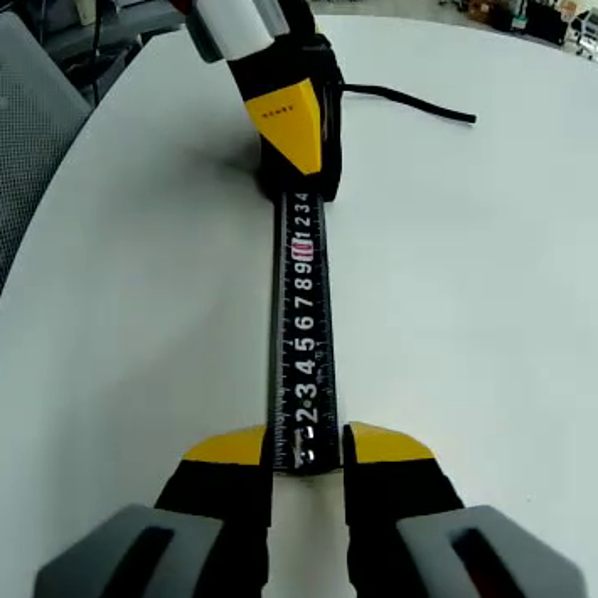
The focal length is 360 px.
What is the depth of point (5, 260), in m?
0.198
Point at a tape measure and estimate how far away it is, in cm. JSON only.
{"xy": [304, 379], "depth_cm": 12.8}
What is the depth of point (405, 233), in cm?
19.6
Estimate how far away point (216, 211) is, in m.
0.204
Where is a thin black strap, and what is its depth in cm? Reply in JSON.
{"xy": [386, 93], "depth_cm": 29.5}
